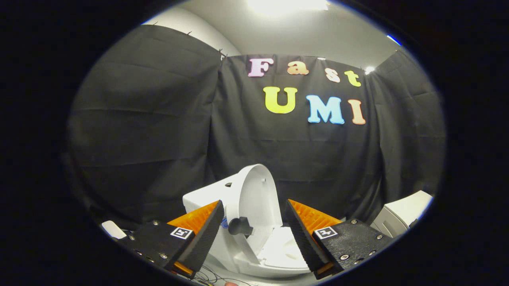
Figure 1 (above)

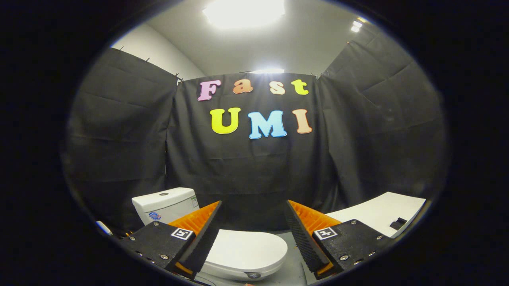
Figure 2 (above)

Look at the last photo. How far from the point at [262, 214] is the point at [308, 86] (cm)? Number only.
165.1
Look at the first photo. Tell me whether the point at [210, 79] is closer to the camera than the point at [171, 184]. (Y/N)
N
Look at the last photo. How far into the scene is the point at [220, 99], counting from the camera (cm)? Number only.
132.0
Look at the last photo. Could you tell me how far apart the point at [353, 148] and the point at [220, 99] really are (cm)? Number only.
139.9
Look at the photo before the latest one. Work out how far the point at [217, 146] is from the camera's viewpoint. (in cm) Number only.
105.6
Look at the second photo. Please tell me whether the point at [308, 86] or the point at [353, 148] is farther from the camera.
point at [308, 86]
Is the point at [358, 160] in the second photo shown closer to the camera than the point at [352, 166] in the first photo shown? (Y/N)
Y
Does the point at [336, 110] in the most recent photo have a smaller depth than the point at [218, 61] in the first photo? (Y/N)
Y
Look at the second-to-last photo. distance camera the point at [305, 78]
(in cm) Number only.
109.9
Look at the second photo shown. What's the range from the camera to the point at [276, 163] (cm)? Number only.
108.9
